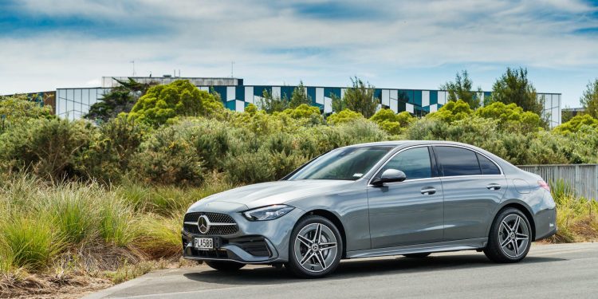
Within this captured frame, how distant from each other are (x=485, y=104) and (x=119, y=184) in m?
55.5

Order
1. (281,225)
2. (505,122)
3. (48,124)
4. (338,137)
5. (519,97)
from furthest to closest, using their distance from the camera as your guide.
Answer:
(519,97) → (505,122) → (338,137) → (48,124) → (281,225)

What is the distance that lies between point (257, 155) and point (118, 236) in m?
7.22

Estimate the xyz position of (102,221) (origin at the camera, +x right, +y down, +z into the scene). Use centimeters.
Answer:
(-274, 100, 1193)

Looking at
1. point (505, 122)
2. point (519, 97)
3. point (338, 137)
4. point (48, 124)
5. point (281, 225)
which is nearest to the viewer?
point (281, 225)

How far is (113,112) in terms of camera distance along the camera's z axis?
69625 millimetres

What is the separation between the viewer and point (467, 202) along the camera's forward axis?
1105 centimetres

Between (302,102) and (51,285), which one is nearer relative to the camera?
(51,285)

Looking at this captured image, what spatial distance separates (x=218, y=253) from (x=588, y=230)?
9407mm

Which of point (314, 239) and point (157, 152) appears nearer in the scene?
point (314, 239)

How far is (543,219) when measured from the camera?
11.7 metres

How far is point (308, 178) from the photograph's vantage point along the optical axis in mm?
10883

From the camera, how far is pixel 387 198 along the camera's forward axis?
1032 cm

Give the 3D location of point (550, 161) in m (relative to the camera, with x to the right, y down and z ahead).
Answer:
(7.10, 0.34, 24.19)

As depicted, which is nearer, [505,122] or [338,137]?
[338,137]

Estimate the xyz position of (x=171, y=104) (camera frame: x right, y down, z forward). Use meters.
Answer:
(-7.08, -2.49, 47.72)

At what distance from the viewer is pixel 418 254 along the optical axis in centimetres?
1262

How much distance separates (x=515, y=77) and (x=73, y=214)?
5510cm

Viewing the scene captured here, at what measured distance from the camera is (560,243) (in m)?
15.3

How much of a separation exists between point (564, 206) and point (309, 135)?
29.2ft

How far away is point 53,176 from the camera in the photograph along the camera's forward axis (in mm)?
18156

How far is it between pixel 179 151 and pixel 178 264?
295 inches

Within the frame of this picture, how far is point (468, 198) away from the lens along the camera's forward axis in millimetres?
11055
